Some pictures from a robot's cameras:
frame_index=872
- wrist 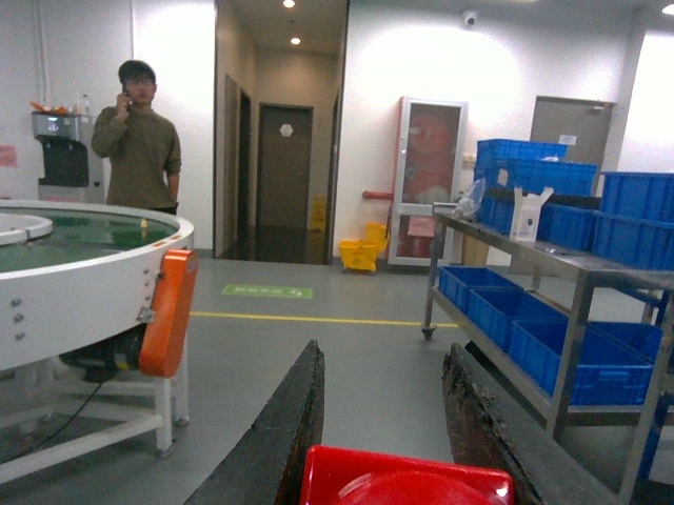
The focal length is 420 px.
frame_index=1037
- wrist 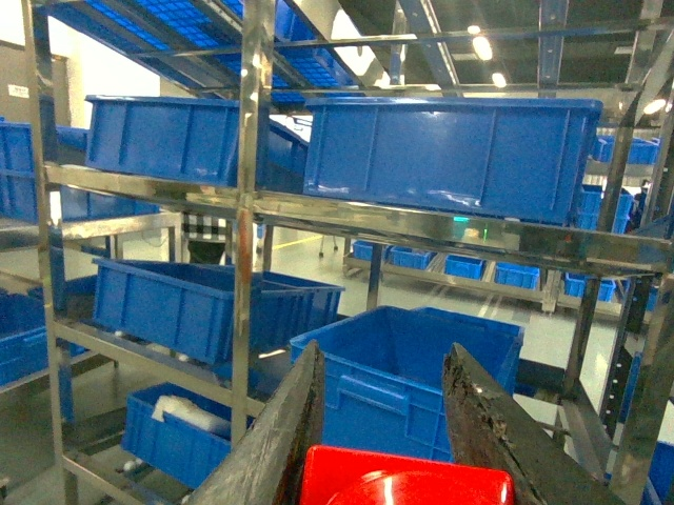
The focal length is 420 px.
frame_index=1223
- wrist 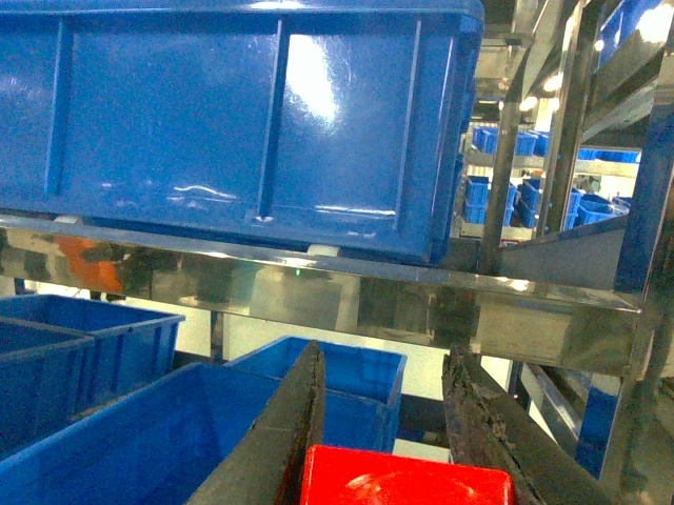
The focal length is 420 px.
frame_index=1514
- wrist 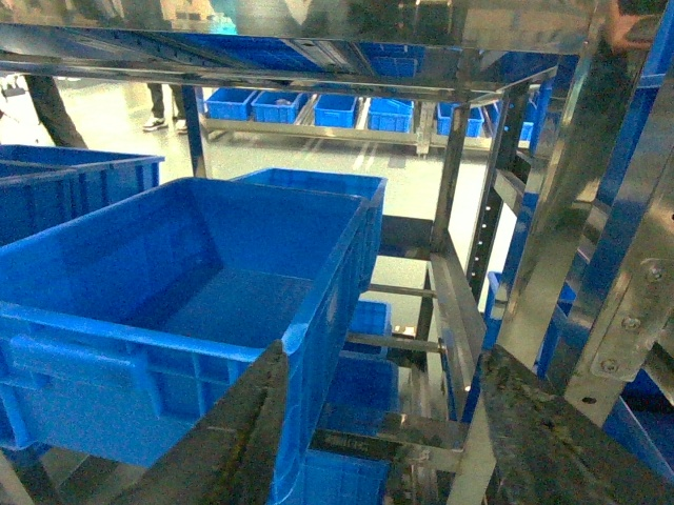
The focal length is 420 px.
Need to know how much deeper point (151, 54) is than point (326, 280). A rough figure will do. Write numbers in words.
eleven centimetres
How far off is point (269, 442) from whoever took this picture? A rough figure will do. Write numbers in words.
nine centimetres
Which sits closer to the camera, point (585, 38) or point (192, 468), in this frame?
point (192, 468)
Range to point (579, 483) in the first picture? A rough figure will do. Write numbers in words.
six centimetres
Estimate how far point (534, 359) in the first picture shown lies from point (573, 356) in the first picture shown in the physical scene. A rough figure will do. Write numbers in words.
twenty-nine centimetres
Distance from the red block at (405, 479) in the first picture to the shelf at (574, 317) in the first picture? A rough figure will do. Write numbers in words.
one hundred fifty-one centimetres
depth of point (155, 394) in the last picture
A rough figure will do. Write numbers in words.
thirty-two centimetres
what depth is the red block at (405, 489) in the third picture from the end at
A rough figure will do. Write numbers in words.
six centimetres
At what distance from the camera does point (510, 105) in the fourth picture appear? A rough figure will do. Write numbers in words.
ninety centimetres
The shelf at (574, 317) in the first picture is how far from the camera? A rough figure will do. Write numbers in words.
one hundred thirty-seven centimetres
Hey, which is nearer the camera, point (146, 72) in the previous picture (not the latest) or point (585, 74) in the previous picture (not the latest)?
point (146, 72) in the previous picture (not the latest)
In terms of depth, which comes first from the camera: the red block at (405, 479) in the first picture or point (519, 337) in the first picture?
the red block at (405, 479) in the first picture
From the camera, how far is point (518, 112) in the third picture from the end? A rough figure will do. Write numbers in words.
sixty-three centimetres
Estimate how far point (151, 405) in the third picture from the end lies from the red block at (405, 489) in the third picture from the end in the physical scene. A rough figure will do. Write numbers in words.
one hundred thirty-six centimetres
